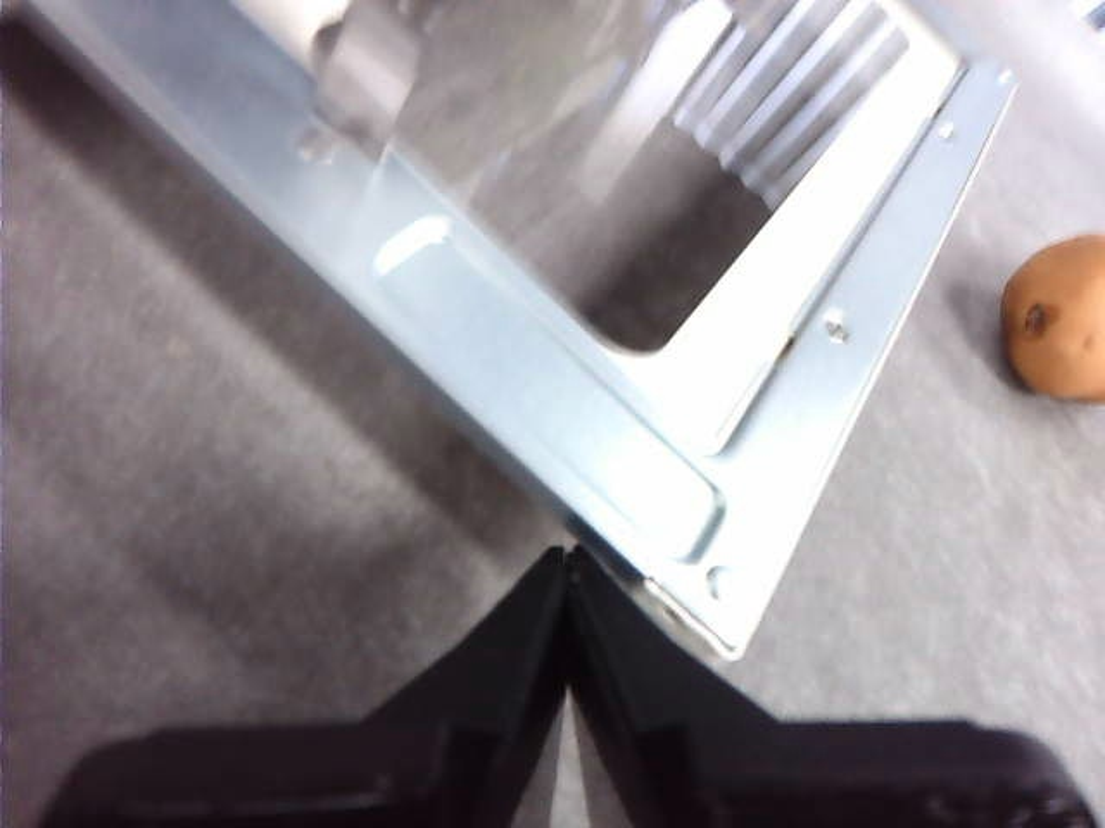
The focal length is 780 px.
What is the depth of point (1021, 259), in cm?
35.9
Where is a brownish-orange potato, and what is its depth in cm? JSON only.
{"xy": [1054, 302], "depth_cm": 28.0}
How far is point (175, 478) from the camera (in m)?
0.142
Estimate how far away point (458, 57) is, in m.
0.224
